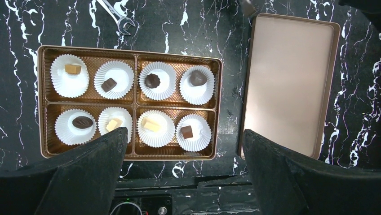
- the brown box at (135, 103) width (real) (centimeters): 20
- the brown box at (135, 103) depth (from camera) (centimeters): 36
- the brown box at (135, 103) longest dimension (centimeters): 32
